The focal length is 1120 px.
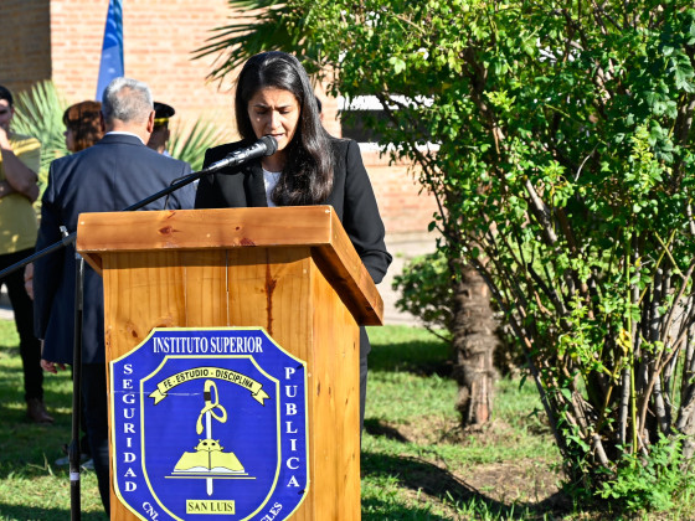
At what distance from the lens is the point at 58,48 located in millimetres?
15659

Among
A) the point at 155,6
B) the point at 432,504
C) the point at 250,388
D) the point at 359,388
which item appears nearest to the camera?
the point at 250,388

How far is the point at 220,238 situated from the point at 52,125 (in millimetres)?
8620

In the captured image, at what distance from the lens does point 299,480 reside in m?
2.54

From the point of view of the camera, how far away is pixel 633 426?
15.7 ft

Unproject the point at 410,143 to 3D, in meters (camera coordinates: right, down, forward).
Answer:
(0.29, -0.55, 5.24)

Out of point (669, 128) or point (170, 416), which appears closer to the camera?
point (170, 416)

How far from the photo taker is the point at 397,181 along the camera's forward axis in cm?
1872

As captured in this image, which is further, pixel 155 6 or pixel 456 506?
pixel 155 6

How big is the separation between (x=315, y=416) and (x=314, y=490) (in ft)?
0.56

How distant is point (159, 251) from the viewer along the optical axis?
2594mm

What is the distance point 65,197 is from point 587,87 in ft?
7.11

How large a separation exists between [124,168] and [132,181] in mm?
63

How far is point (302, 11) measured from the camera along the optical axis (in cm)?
633

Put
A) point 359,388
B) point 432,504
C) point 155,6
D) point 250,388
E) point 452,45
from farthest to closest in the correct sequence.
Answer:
point 155,6 → point 432,504 → point 452,45 → point 359,388 → point 250,388

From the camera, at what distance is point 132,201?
4555 mm

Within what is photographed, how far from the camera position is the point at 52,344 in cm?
460

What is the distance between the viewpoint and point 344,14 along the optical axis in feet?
16.7

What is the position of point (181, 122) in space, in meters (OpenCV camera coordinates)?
(-2.40, -2.00, 16.12)

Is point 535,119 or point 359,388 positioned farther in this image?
point 535,119

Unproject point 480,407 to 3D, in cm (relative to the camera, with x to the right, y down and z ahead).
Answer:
(80, 88, 672)

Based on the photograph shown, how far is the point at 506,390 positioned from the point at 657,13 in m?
3.94

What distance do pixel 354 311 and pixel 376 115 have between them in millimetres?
2677
